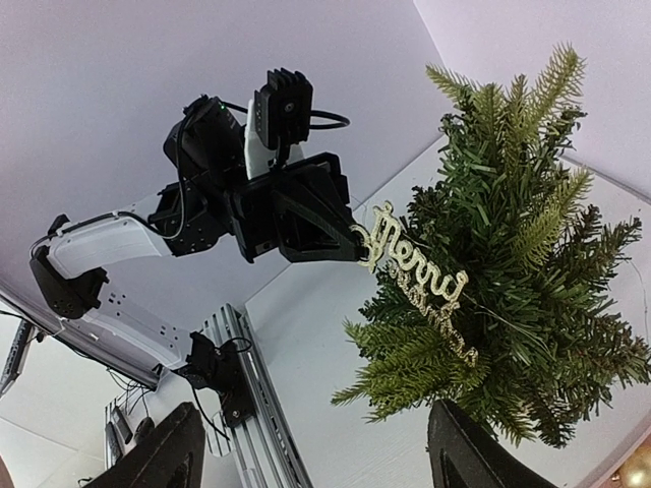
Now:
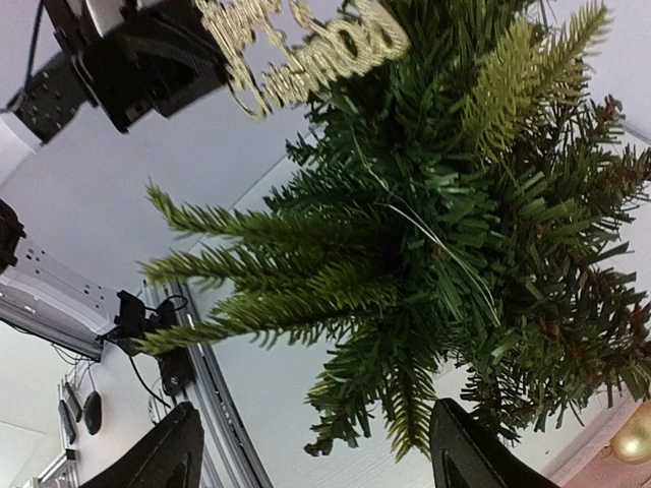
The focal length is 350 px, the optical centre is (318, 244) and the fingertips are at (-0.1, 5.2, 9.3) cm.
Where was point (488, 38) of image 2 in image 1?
[525, 199]
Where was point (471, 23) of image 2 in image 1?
[517, 194]
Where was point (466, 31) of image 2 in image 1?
[514, 198]
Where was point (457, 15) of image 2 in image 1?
[510, 190]
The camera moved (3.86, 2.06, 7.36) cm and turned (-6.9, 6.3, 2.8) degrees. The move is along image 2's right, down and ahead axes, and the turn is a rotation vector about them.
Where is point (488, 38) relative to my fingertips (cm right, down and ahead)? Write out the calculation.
Match in image 1: (525, 199)
Lens distortion: too large to triangulate
Estimated depth ~ 8.4 cm
Right of the camera ~ 5.1 cm
Down from the camera ~ -6.2 cm
Offset = (right, down, depth) - fingertips = (5.1, -6.2, 8.4) - (-0.1, 5.2, 9.3) = (5.2, -11.4, -0.9) cm
Between the fingers? no
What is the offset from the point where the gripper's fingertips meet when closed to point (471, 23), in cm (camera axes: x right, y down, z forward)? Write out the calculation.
Match in image 1: (517, 194)
Lens distortion: too large to triangulate
Estimated depth ~ 8.3 cm
Right of the camera ~ 4.6 cm
Down from the camera ~ -6.6 cm
Offset = (right, down, depth) - fingertips = (4.6, -6.6, 8.3) - (-0.1, 5.2, 9.3) = (4.7, -11.8, -1.0) cm
Between the fingers? no
